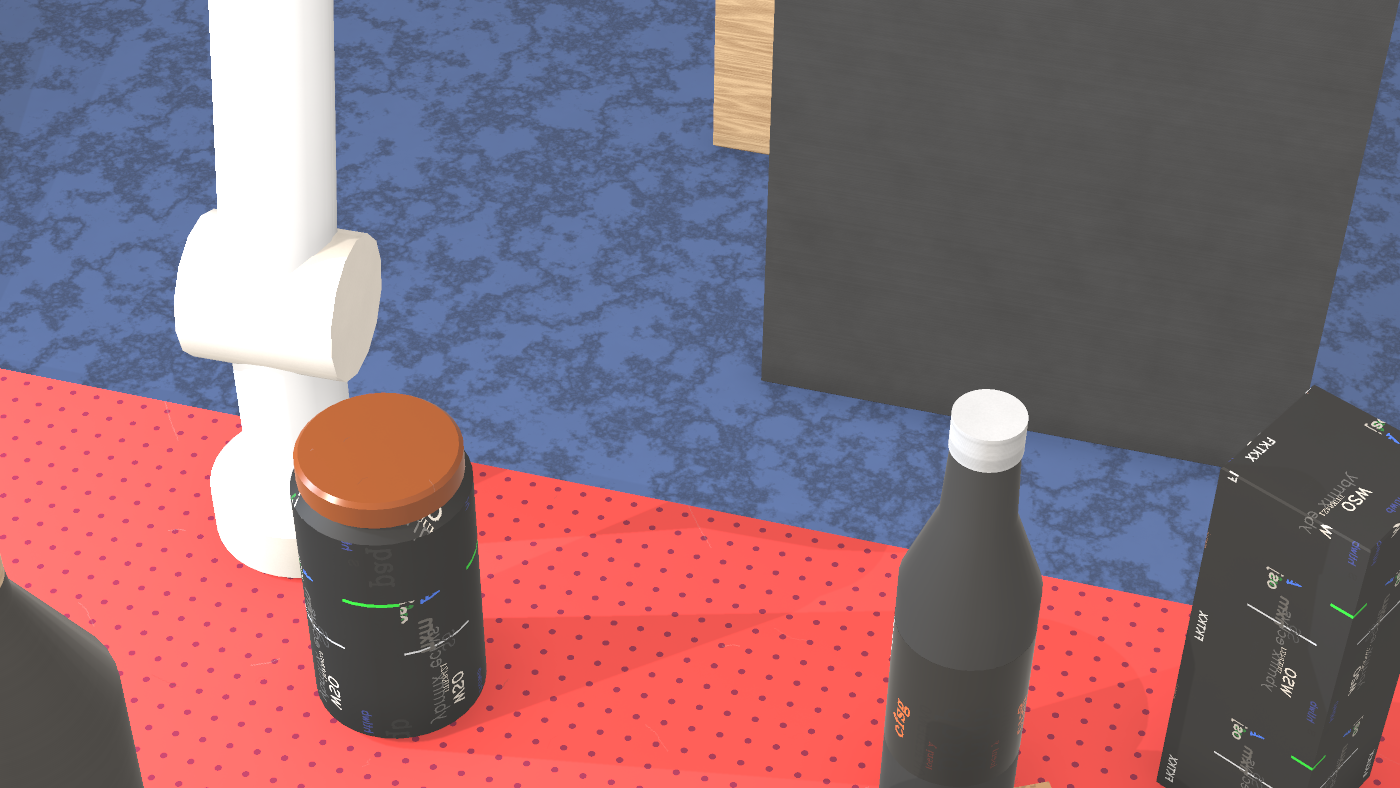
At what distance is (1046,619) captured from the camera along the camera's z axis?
122.3cm

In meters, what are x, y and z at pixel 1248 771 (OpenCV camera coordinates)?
(0.238, 0.164, 1.099)

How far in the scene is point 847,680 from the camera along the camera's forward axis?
1192 millimetres

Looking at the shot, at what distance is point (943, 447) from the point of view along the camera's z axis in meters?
2.588

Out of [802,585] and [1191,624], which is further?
[802,585]

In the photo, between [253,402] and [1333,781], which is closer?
[1333,781]

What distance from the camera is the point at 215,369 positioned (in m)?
2.665

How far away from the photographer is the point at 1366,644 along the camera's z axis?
3.414ft

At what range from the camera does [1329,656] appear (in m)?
1.027

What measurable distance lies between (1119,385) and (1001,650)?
4.999ft

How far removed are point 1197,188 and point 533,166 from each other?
87.8cm

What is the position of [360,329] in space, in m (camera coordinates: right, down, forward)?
(-0.158, -0.030, 1.176)

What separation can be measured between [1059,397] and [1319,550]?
5.140 ft

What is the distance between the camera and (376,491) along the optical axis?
42.00 inches

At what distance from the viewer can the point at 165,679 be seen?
1189mm

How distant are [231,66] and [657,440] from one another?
152.2 centimetres
